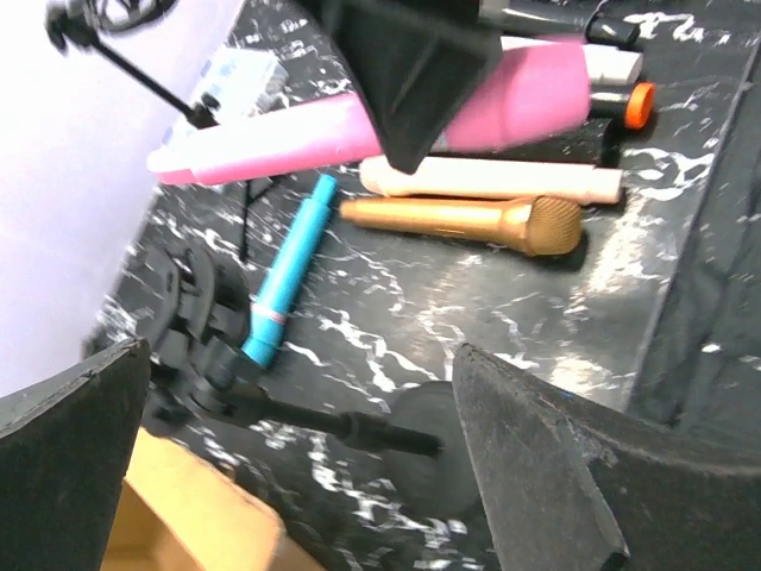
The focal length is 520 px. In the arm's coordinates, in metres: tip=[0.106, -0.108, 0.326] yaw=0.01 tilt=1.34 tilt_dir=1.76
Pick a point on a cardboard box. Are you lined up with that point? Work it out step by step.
Cardboard box: at (192, 526)
Spot straight below the gripper: (558, 445)
Gap right in the picture ≈ -0.237 m
Gap up in the picture ≈ -0.056 m
Picture right, in the arm's axes = (cos(yaw), sin(yaw)) = (cos(0.01), sin(0.01)) = (1.000, 0.010)
Picture up, in the arm's axes = (-sin(yaw), cos(yaw)) = (-0.010, 1.000)
Move = gap right × picture right + gap up × picture up = -0.237 × (1.000, 0.010) + (-0.056) × (-0.010, 1.000) = (-0.236, -0.058) m
Target = tip + move = (0.106, -0.108) + (-0.236, -0.058) = (-0.130, -0.166) m
Length of the move = √((-0.236)² + (-0.058)²) = 0.243 m
Lined up (within 0.02 m)? 0.243 ≥ 0.02, so no
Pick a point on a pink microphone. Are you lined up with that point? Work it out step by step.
Pink microphone: at (528, 106)
Spot straight below the gripper: (558, 445)
Gap right in the picture ≈ 0.062 m, after correcting for the viewing angle (in raw pixels, the point is left of the landing spot)
Gap up in the picture ≈ 0.115 m
Picture right, in the arm's axes = (cos(yaw), sin(yaw)) = (cos(0.01), sin(0.01)) = (1.000, 0.010)
Picture up, in the arm's axes = (-sin(yaw), cos(yaw)) = (-0.010, 1.000)
Move = gap right × picture right + gap up × picture up = 0.062 × (1.000, 0.010) + 0.115 × (-0.010, 1.000) = (0.061, 0.116) m
Target = tip + move = (0.106, -0.108) + (0.061, 0.116) = (0.167, 0.008) m
Length of the move = √(0.061² + 0.116²) = 0.131 m
Lined up (within 0.02 m)? 0.131 ≥ 0.02, so no
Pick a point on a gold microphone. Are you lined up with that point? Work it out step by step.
Gold microphone: at (535, 225)
Spot straight below the gripper: (558, 445)
Gap right in the picture ≈ 0.022 m, after correcting for the viewing angle (in raw pixels, the point is left of the landing spot)
Gap up in the picture ≈ 0.160 m
Picture right, in the arm's axes = (cos(yaw), sin(yaw)) = (cos(0.01), sin(0.01)) = (1.000, 0.010)
Picture up, in the arm's axes = (-sin(yaw), cos(yaw)) = (-0.010, 1.000)
Move = gap right × picture right + gap up × picture up = 0.022 × (1.000, 0.010) + 0.160 × (-0.010, 1.000) = (0.020, 0.160) m
Target = tip + move = (0.106, -0.108) + (0.020, 0.160) = (0.126, 0.052) m
Length of the move = √(0.020² + 0.160²) = 0.161 m
Lined up (within 0.02 m)? 0.161 ≥ 0.02, so no
